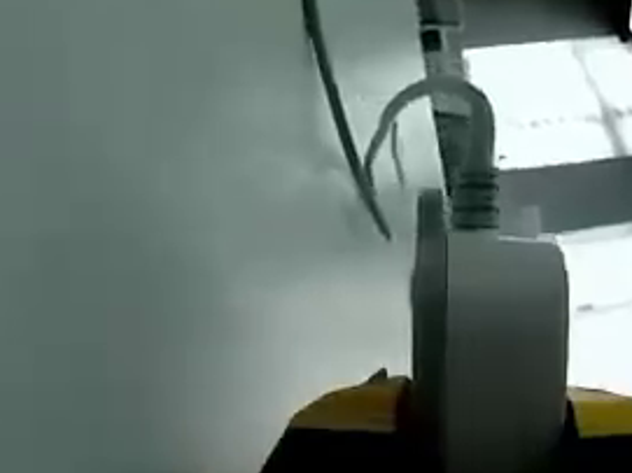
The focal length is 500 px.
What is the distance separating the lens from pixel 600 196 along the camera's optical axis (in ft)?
9.847

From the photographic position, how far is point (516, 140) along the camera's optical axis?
361.4 cm

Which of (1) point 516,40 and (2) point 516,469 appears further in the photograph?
(1) point 516,40

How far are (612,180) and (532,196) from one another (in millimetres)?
618

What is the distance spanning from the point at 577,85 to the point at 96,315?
14.909ft

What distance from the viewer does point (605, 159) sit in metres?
3.153

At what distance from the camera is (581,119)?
3.510 meters

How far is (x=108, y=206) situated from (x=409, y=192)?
502 millimetres

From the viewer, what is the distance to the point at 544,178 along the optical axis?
3.243 meters

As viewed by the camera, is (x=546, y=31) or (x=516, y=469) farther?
(x=546, y=31)

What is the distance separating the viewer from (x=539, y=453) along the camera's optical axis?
0.251ft

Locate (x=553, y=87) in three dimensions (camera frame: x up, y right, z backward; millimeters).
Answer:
(1319, 2079, -3818)

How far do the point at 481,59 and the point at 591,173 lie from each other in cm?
179.2

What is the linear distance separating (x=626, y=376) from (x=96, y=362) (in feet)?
9.722

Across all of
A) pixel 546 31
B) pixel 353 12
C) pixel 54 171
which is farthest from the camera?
pixel 546 31

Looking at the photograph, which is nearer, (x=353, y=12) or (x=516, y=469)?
(x=516, y=469)

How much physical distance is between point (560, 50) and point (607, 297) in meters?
2.735

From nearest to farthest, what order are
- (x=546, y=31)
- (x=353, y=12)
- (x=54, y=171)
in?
(x=54, y=171) → (x=353, y=12) → (x=546, y=31)

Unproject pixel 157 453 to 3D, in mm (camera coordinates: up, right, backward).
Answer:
(-47, -37, -96)

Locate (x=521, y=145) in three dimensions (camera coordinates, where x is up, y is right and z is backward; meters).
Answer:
(0.710, 1.606, -3.562)

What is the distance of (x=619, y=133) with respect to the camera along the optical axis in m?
3.303

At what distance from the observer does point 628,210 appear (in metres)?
2.866

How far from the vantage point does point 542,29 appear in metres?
4.257
